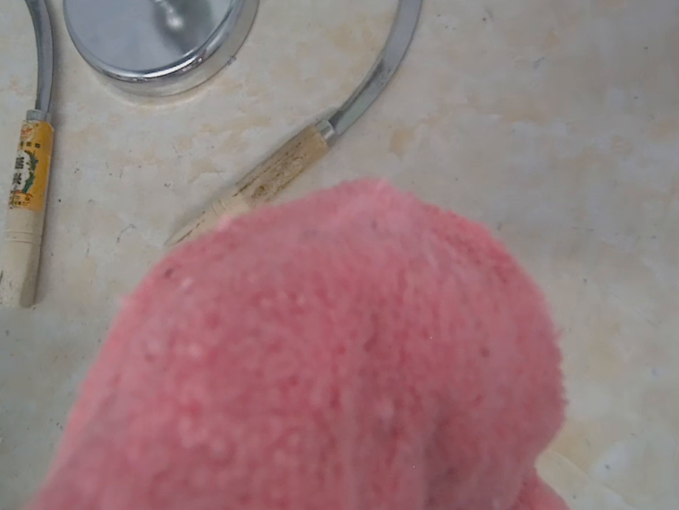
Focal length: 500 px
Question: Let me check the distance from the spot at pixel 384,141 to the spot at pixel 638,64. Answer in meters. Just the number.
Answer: 0.162

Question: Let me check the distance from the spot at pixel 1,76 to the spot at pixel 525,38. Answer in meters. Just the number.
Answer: 0.392

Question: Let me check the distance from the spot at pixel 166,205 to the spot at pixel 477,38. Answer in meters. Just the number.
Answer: 0.238

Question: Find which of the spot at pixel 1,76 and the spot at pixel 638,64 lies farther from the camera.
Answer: spot at pixel 1,76

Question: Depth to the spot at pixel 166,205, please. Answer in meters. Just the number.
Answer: 0.350

